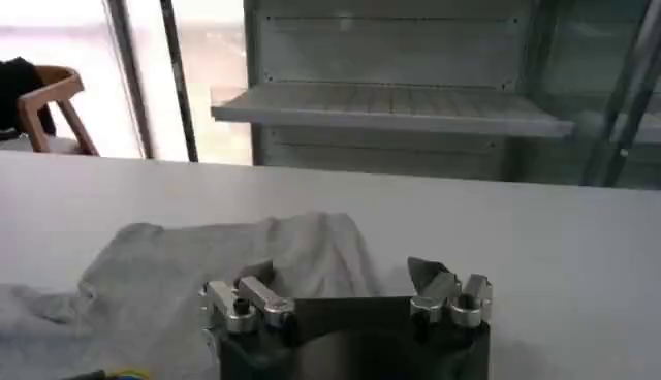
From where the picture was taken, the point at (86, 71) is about 163.4 cm away.
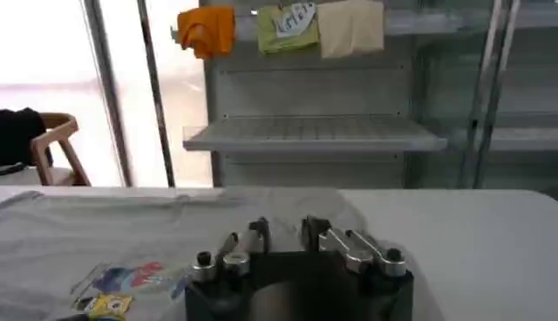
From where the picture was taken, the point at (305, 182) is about 140.9 cm away.
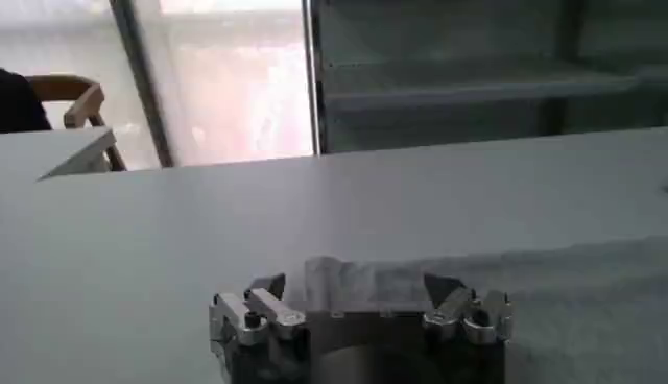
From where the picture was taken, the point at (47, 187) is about 38.6 cm away.
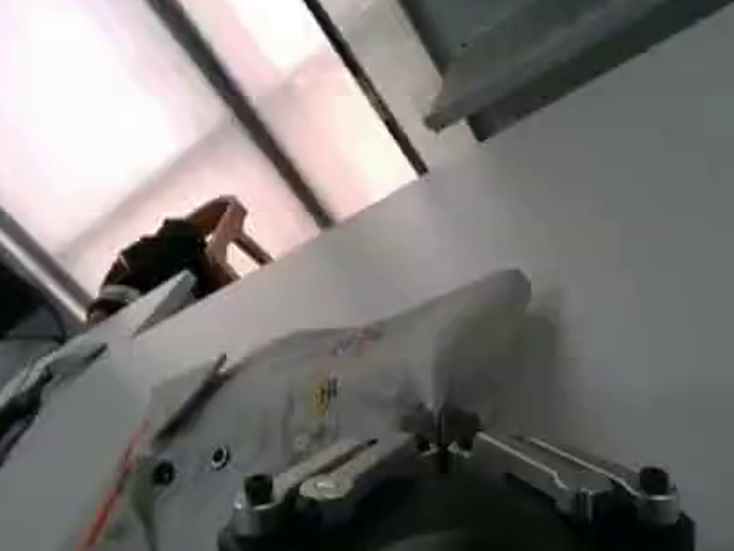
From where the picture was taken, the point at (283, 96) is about 187.3 cm away.
